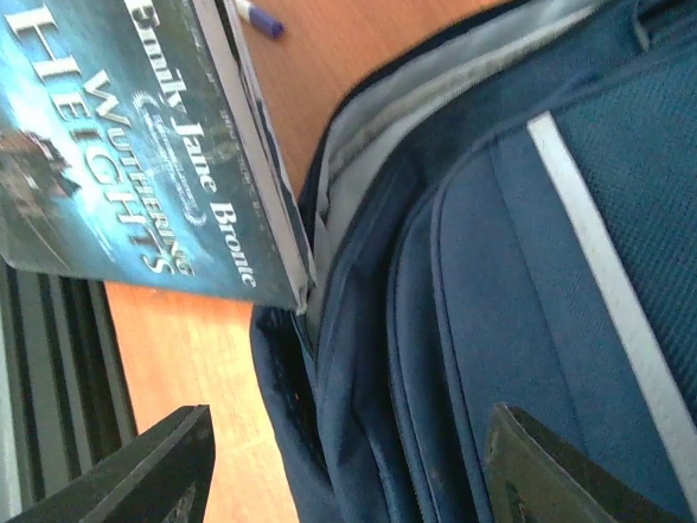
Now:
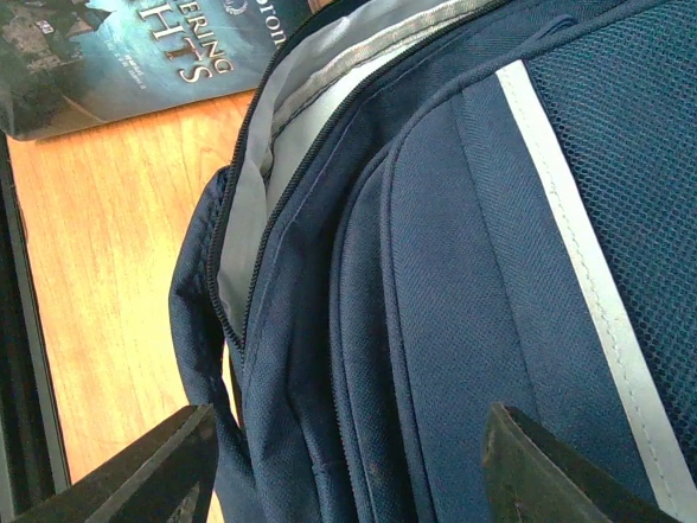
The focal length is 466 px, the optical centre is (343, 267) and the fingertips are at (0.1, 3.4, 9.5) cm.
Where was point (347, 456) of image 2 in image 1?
[409, 463]
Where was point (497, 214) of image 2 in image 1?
[534, 250]
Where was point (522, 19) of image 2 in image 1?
[548, 71]
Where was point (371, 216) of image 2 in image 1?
[422, 254]
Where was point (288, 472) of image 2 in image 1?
[359, 478]
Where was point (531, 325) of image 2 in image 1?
[569, 347]
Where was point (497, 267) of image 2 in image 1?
[536, 297]
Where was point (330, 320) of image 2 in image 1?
[388, 346]
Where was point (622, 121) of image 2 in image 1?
[642, 169]
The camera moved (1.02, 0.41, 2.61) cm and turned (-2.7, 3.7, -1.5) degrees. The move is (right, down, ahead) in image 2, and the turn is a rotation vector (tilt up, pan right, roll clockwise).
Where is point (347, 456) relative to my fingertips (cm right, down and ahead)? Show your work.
Match in image 1: (409, 463)
Lens distortion: small
Without the rotation = (409, 463) rotated by (2.7, -3.7, 1.5) degrees = (373, 438)
Parallax in x = 373 − 347 = 26 px
Pixels from centre = 373 − 343 = 30 px
Depth = (focal length × move right − pixels from centre × move ahead) / parallax = (466 × 1.02 − 30 × 2.61) / 26 = (475.32 − 78.3) / 26 = 397.02 / 26 = 15.3 cm
Right of the camera = (x − centre x) × depth / focal length = (347 − 343) × 15.3 / 466 = 0.1 cm
Down from the camera = (y − centre y) × depth / focal length = (456 − 267) × 15.3 / 466 = 6.2 cm
Offset = (right, down, depth) − fingertips = (0.1, 6.2, 15.3) − (0.1, 3.4, 9.5) = (0.0, 2.8, 5.8) cm
Is that point where the fingertips would close? no
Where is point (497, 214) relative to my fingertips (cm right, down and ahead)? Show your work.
Match in image 1: (534, 250)
Lens distortion: small
Without the rotation = (534, 250) rotated by (2.7, -3.7, 1.5) degrees = (501, 233)
Parallax in y = 233 − 214 = 19 px
Pixels from centre = 233 − 267 = -34 px
Depth = (focal length × move down − pixels from centre × move ahead) / parallax = (466 × 0.41 − (-34) × 2.61) / 19 = (191.06 − (-88.74)) / 19 = 279.8 / 19 = 14.7 cm
Right of the camera = (x − centre x) × depth / focal length = (497 − 343) × 14.7 / 466 = 4.9 cm
Down from the camera = (y − centre y) × depth / focal length = (214 − 267) × 14.7 / 466 = -1.7 cm
Offset = (right, down, depth) − fingertips = (4.9, -1.7, 14.7) − (0.1, 3.4, 9.5) = (4.8, -5.1, 5.2) cm
Is that point where the fingertips would close? no
